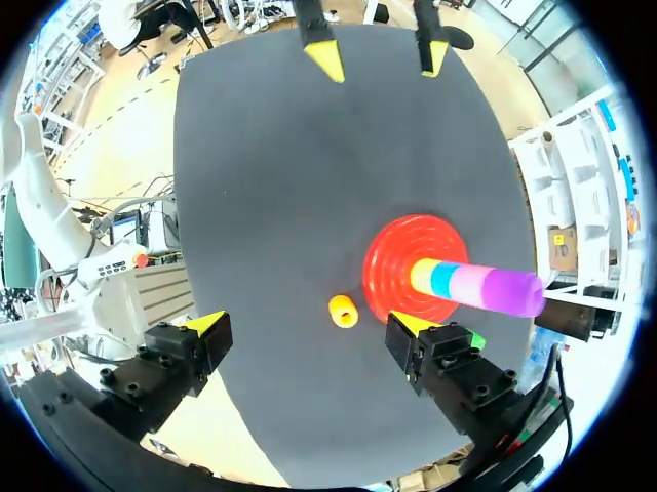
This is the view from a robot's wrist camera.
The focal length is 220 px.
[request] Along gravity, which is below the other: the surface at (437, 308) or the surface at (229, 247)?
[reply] the surface at (229, 247)
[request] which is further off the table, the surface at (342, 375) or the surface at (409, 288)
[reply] the surface at (409, 288)
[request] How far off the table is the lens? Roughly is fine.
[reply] approx. 0.29 metres
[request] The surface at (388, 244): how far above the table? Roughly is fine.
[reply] approx. 0.02 metres
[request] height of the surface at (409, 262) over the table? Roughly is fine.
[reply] approx. 0.02 metres
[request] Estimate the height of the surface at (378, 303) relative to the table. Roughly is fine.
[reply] approx. 0.02 metres
